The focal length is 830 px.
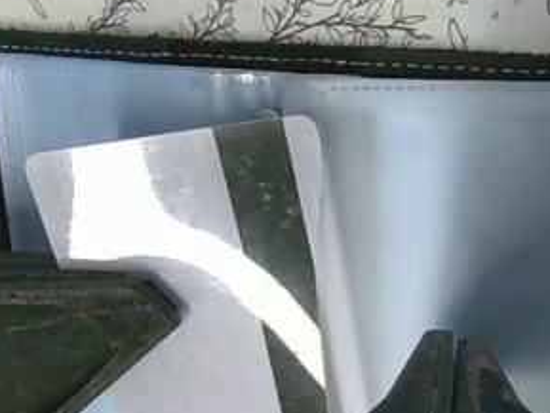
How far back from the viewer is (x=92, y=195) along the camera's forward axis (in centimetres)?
17.6

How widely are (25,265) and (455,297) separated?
0.083 metres

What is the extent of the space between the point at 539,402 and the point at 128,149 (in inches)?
3.68

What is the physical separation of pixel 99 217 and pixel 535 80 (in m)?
0.091

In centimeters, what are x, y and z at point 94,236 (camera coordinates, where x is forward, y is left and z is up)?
(17.8, 3.5, -0.6)

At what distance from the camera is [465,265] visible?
0.496ft

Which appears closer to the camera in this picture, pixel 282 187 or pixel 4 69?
pixel 282 187

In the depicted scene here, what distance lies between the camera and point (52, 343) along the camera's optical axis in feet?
0.555

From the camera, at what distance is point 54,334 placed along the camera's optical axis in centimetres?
16.9

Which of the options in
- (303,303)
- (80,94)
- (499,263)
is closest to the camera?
(499,263)

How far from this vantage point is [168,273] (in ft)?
0.572

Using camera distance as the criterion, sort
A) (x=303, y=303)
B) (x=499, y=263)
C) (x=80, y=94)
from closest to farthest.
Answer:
1. (x=499, y=263)
2. (x=303, y=303)
3. (x=80, y=94)

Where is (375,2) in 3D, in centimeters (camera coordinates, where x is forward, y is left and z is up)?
(15.4, -1.9, 3.8)

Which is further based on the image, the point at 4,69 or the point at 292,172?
the point at 4,69

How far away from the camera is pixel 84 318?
0.168 metres

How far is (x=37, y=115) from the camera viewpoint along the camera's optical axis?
20.0cm

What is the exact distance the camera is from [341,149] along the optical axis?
161 mm

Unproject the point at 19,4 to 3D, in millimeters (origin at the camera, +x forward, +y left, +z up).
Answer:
(203, 55, 45)

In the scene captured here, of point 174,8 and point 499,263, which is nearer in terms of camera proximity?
point 499,263

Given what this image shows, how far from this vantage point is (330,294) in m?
0.168

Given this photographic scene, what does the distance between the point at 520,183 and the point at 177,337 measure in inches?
3.15

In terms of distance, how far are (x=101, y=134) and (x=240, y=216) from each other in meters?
0.044

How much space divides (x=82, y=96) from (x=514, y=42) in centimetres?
9.7
